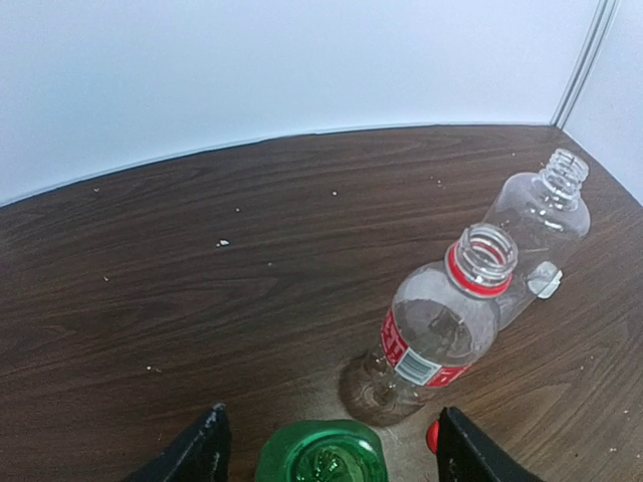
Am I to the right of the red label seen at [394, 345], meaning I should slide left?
no

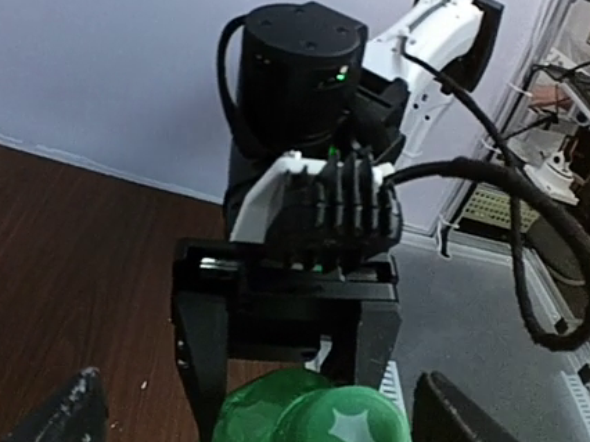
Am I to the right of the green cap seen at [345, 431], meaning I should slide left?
no

